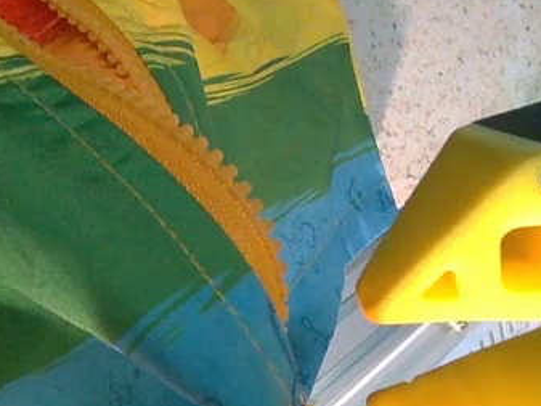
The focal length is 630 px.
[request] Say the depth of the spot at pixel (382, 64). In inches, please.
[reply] 14.2 inches, roughly.
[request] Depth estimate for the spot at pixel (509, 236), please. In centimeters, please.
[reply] About 9.9 centimeters from the camera.
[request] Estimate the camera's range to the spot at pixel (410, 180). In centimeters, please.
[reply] Looks like 37.8 centimeters.
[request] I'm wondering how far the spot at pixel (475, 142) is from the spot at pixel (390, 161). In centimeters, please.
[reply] Around 26.9 centimeters, point to point.
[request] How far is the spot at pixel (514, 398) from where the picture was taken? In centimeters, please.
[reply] 11.1 centimeters, roughly.
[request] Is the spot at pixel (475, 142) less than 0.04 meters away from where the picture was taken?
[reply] No
